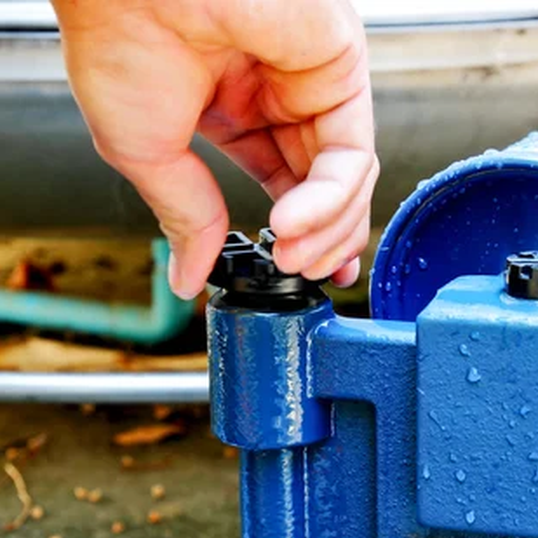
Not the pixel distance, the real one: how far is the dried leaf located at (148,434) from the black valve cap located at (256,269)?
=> 60.7 centimetres
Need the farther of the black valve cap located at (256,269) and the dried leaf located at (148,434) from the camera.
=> the dried leaf
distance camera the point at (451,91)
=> 96.2 centimetres
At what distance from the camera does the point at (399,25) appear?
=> 93.1 centimetres
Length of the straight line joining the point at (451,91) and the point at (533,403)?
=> 42.1 centimetres
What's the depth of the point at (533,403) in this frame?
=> 57.0 centimetres
